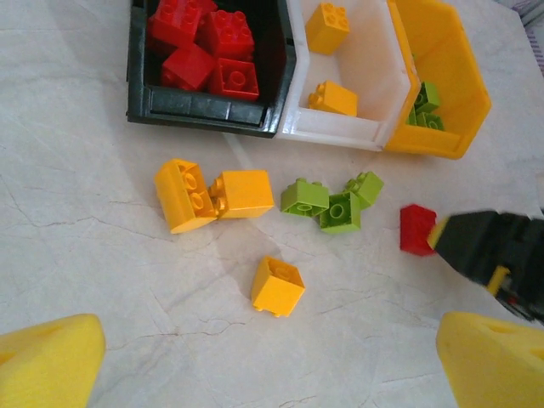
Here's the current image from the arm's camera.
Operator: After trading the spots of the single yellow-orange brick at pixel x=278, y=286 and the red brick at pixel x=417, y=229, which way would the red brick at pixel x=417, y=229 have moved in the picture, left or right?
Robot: Left.
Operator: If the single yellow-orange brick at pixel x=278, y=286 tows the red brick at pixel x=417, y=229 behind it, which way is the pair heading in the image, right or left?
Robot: Left.
